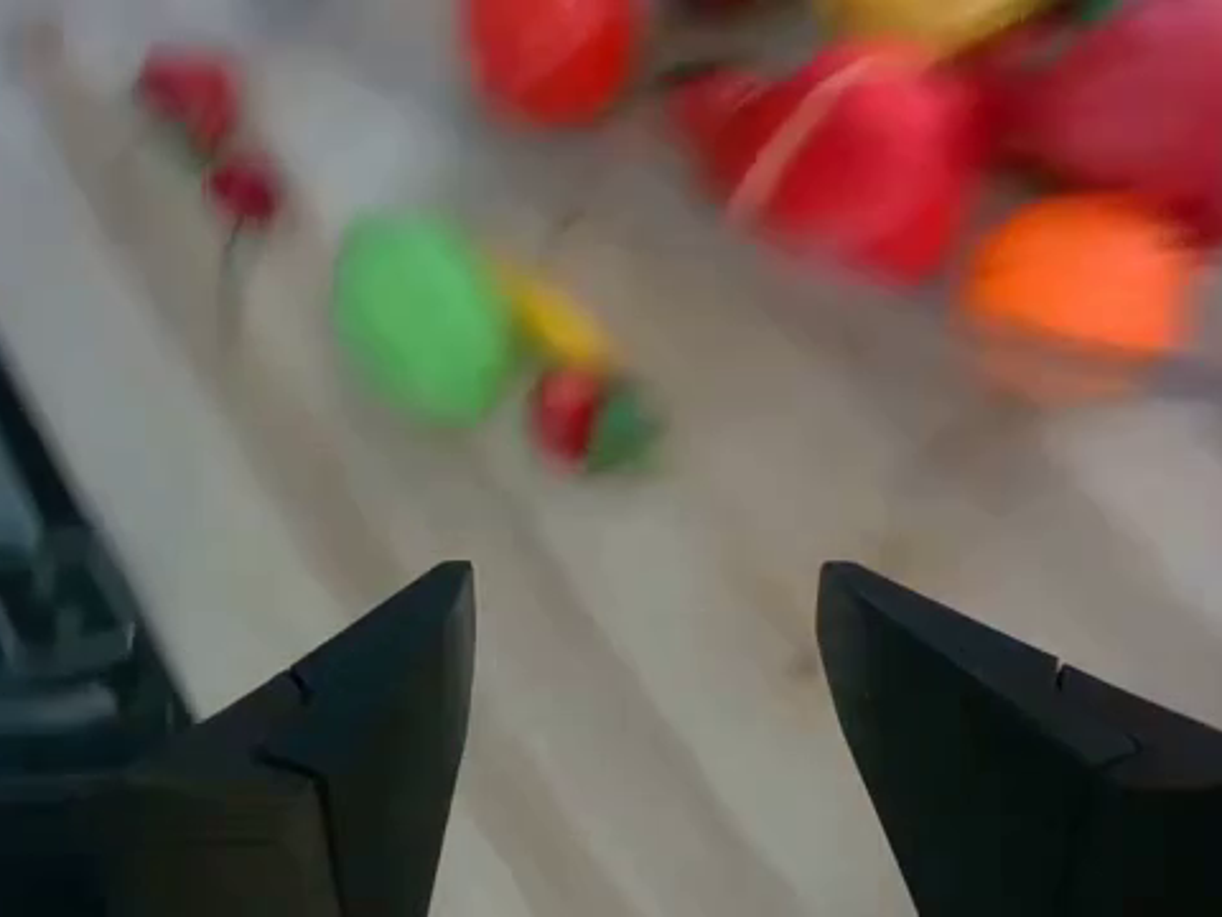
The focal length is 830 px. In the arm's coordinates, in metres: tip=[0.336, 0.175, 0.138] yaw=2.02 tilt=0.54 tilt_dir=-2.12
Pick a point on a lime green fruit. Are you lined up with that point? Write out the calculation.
Lime green fruit: pixel (421, 309)
Where the gripper would land: (776, 562)
Gap right in the picture ≈ -0.092 m
Gap up in the picture ≈ 0.070 m
Picture right, in the arm's axes = (cos(yaw), sin(yaw)) = (cos(2.02), sin(2.02)) = (-0.434, 0.901)
Picture up, in the arm's axes = (-sin(yaw), cos(yaw)) = (-0.901, -0.434)
Move = gap right × picture right + gap up × picture up = -0.092 × (-0.434, 0.901) + 0.070 × (-0.901, -0.434) = (-0.023, -0.113) m
Goal = tip + move = (0.336, 0.175) + (-0.023, -0.113) = (0.313, 0.062) m
Distance to move = √((-0.023)² + (-0.113)²) = 0.115 m
Lined up (within 0.02 m)? 0.115 ≥ 0.02, so no
